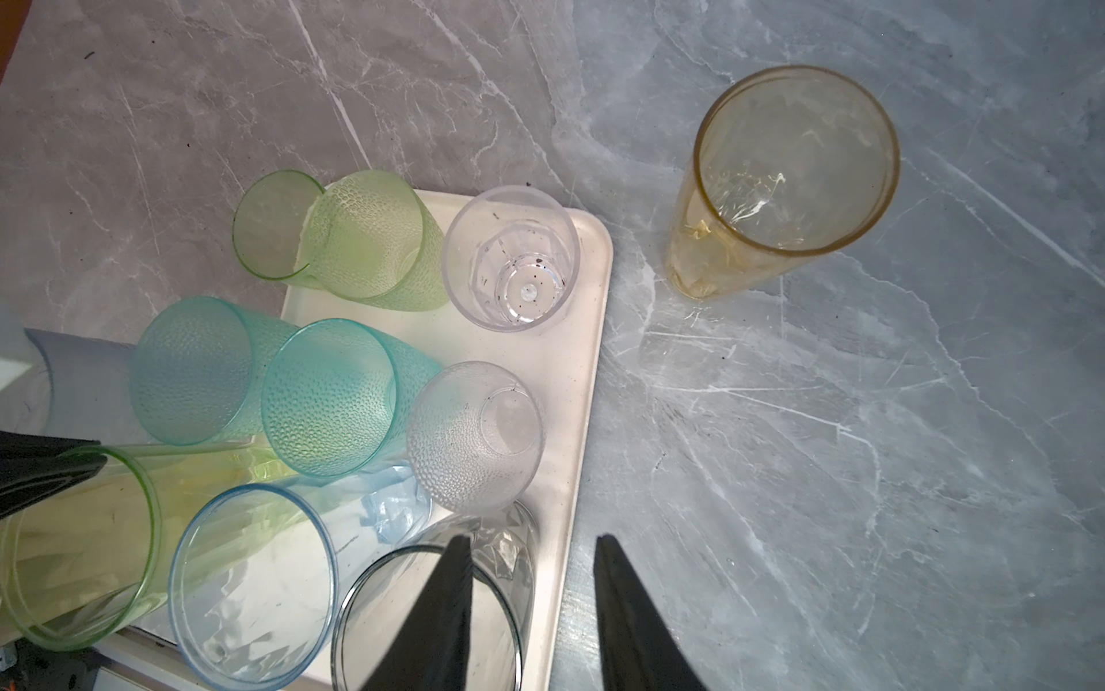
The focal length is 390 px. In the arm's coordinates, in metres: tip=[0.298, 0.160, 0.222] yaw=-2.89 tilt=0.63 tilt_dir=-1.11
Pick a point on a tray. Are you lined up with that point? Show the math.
Tray: pixel (550, 353)
Going straight down, the gripper lands at: (575, 447)
Error right in the picture ≈ -0.019 m
Error up in the picture ≈ 0.067 m
Picture right, in the arm's axes = (cos(yaw), sin(yaw)) = (cos(-2.89), sin(-2.89)) = (-0.969, -0.249)
Picture up, in the arm's axes = (-sin(yaw), cos(yaw)) = (0.249, -0.969)
Move = error right × picture right + error up × picture up = -0.019 × (-0.969, -0.249) + 0.067 × (0.249, -0.969) = (0.035, -0.060) m
Goal = tip + move = (0.298, 0.160) + (0.035, -0.060) = (0.333, 0.100) m
Distance to move = √(0.035² + (-0.060)²) = 0.069 m
Lined up (within 0.02 m)? 0.069 ≥ 0.02, so no
